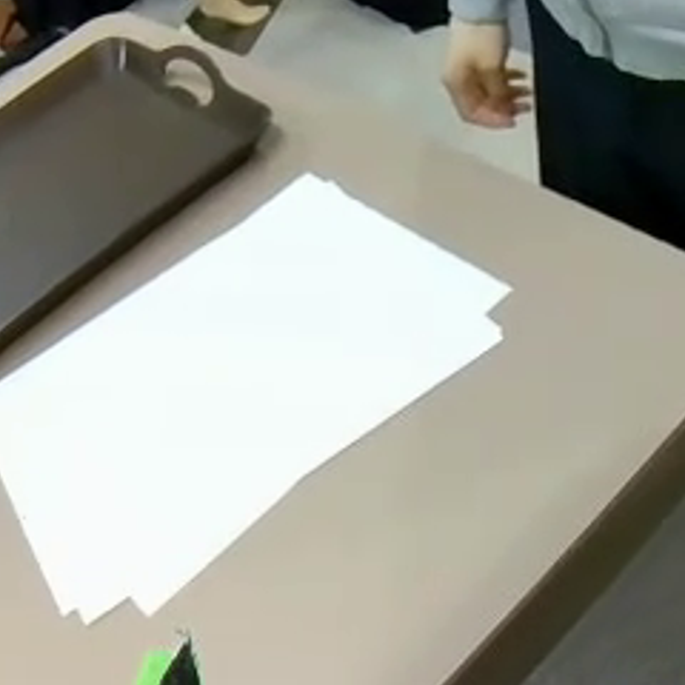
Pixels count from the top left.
How far is it from the white paper sheet at (152, 435) over to the brown tray at (101, 149) in inches?
Answer:
Looks like 13.2 in.
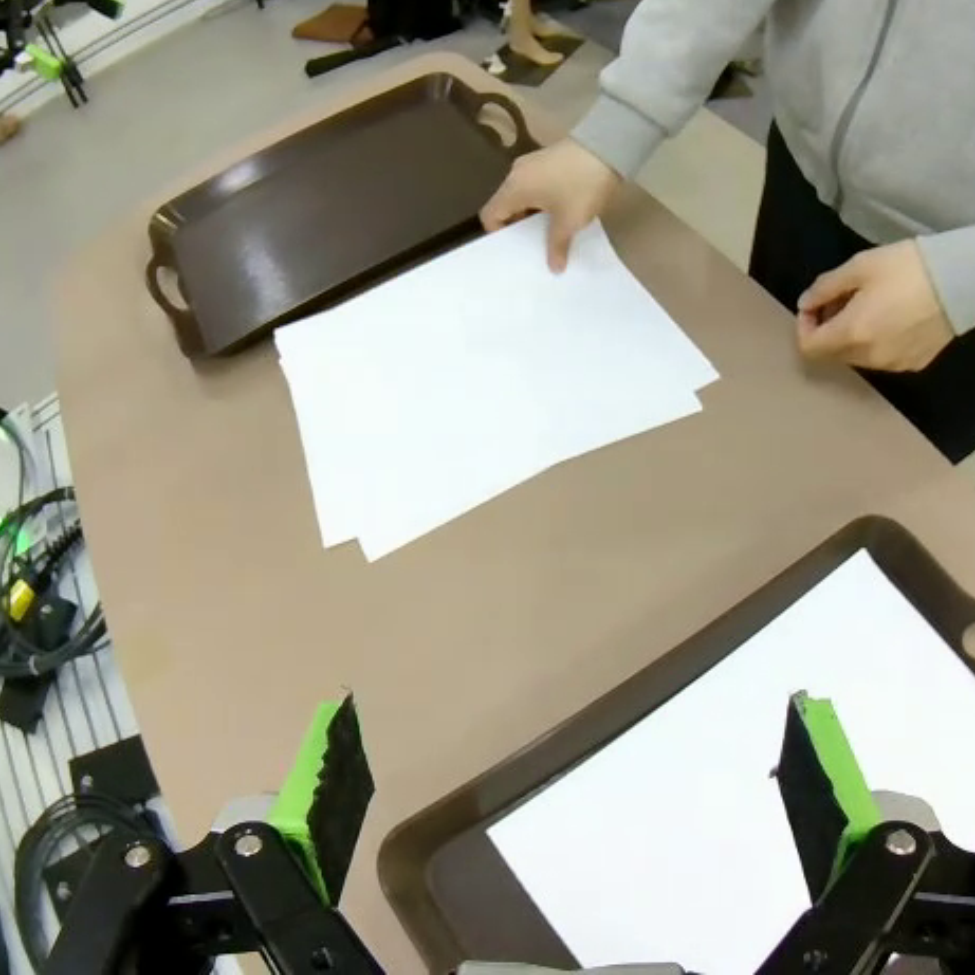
How far is it from the white paper sheet at (485, 366) over to the tray at (371, 191) in inches?
Answer:
Looks like 11.1 in.
